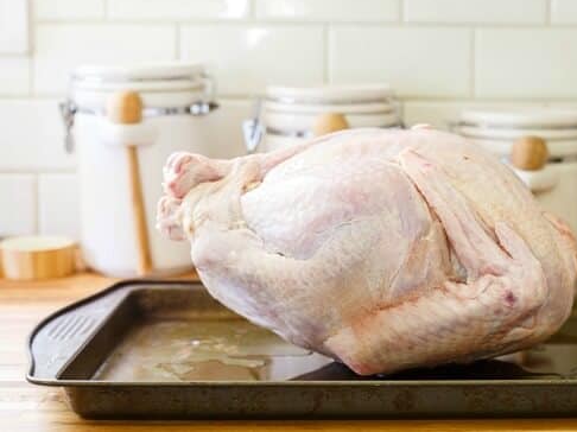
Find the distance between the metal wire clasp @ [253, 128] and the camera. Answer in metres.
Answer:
~1.789 metres.
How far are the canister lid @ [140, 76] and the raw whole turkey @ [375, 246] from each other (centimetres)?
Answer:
~40.3 centimetres.
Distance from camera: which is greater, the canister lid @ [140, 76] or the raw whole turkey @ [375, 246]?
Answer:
The canister lid.
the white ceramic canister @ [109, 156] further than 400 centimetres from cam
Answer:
No.
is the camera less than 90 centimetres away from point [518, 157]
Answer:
No.
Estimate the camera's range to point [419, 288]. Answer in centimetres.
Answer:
~139.9 centimetres.
